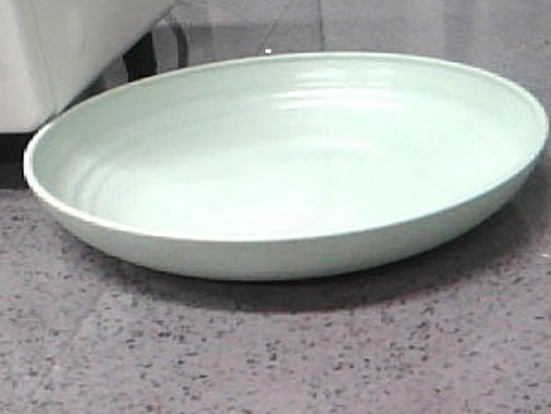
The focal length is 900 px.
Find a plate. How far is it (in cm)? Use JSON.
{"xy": [273, 165], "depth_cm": 37.8}
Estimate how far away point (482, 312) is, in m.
0.275
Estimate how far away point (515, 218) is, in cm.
32.9
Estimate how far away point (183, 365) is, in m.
0.263
